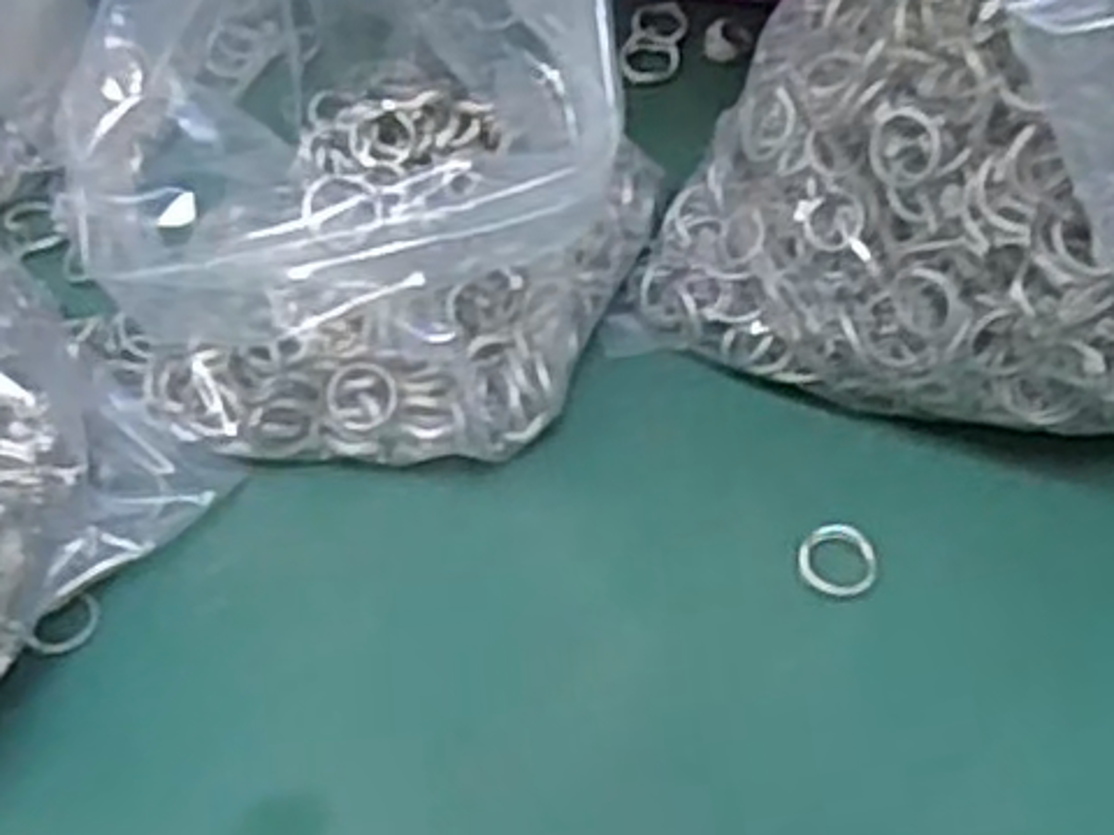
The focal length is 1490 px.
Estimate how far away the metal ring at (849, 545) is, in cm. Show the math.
Edges: (794, 560), (879, 560)
Actual size ≈ 2.4 cm
Size in the image = 879 − 794 = 85 px
Distance from the camera = focal length × actual size ÷ size in the image = 1490 × 2.4 ÷ 85 = 42.1 cm
